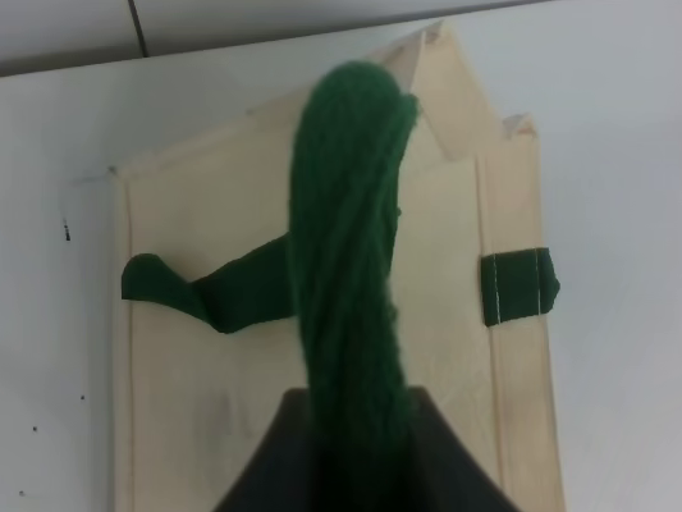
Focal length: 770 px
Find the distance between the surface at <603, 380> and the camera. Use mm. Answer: I'd say 478 millimeters.
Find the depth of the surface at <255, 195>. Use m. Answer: That's 0.464 meters.
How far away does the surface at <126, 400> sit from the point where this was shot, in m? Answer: About 0.444 meters.
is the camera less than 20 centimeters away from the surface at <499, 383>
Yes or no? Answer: No
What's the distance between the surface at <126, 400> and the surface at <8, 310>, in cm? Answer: It comes to 8.9 centimeters.
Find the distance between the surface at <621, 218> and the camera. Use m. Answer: Roughly 0.505 meters.
